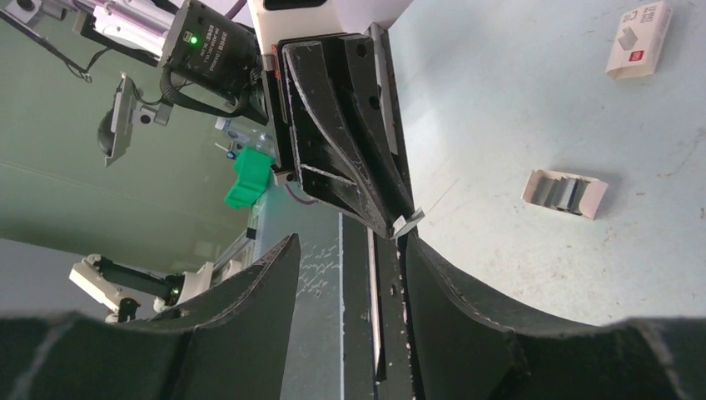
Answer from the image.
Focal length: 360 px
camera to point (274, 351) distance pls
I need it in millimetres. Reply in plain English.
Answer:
Relative to the camera, point (274, 351) sits at a depth of 96 mm.
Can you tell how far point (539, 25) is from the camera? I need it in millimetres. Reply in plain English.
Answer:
The range from the camera to point (539, 25) is 393 mm.
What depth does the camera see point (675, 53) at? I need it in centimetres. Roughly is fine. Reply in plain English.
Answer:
Along the camera's viewing axis, point (675, 53) is 27 cm out.
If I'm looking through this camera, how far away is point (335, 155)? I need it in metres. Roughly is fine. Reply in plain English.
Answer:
The range from the camera to point (335, 155) is 0.23 m.
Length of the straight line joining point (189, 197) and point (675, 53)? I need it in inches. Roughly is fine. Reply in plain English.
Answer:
Going straight from point (189, 197) to point (675, 53) covers 70 in.
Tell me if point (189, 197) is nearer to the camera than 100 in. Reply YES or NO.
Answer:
YES
